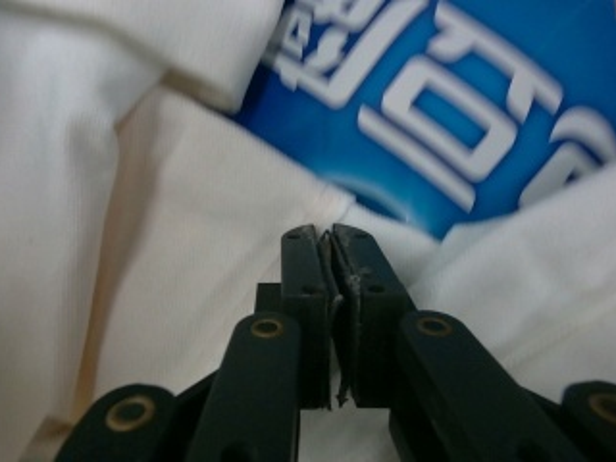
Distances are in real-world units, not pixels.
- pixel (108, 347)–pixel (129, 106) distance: 58 mm.
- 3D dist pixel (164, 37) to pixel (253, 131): 32 mm.
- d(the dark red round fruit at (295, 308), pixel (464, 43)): Dark red round fruit not visible.
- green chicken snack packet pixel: Green chicken snack packet not visible.
